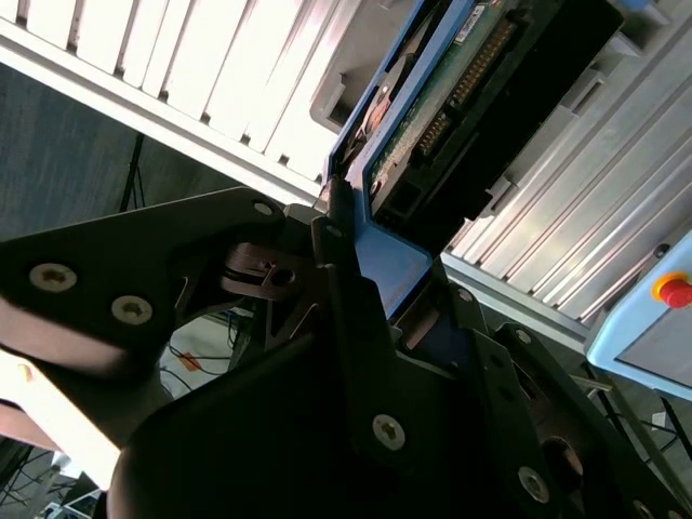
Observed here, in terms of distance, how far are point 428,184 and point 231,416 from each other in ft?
0.277

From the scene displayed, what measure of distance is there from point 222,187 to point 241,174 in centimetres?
93.9

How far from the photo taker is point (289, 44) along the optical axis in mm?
357

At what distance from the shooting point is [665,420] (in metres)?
1.810

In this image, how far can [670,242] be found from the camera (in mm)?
442

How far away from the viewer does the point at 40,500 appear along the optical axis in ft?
6.585

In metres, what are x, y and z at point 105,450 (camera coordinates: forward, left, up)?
(0.062, 0.035, -0.028)

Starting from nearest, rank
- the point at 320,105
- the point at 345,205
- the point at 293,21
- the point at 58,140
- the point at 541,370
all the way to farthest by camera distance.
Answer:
the point at 541,370
the point at 345,205
the point at 293,21
the point at 320,105
the point at 58,140

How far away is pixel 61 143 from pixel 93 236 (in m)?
1.452

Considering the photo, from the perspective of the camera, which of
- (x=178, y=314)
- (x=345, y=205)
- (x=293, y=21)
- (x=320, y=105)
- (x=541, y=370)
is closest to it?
(x=178, y=314)

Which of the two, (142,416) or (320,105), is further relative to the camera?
(320,105)

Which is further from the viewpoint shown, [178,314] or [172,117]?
[172,117]

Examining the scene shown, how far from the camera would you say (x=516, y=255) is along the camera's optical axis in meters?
0.466

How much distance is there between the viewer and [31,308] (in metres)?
0.062

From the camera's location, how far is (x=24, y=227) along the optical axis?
1.407 m

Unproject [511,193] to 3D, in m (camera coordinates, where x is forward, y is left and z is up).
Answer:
(0.395, -0.155, 0.059)

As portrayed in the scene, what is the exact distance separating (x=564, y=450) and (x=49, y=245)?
0.116 metres

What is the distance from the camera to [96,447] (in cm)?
6.3

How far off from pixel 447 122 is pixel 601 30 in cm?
4.0

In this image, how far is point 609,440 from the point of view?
0.313 ft

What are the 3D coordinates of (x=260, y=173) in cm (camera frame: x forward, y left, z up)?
(42.2, 8.3, 8.2)

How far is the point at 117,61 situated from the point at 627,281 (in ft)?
1.860
